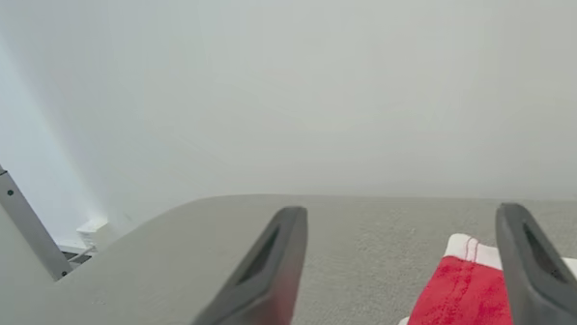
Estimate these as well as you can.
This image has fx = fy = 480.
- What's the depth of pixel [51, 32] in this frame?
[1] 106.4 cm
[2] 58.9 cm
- 1
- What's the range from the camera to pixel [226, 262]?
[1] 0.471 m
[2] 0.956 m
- 1
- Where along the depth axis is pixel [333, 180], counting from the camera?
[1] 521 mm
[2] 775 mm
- 2
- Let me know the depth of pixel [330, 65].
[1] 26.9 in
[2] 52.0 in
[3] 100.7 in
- 1
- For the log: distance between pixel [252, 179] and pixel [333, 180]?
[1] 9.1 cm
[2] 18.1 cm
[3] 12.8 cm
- 2
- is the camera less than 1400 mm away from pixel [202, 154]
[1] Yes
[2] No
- 1
